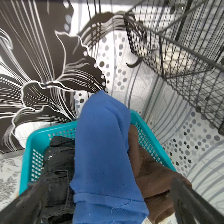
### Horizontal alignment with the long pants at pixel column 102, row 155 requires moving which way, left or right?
Left

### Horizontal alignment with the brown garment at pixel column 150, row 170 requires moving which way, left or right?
Right

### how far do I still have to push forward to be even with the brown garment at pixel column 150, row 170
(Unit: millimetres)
About 142 mm

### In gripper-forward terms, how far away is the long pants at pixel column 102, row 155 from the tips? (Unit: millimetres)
About 93 mm

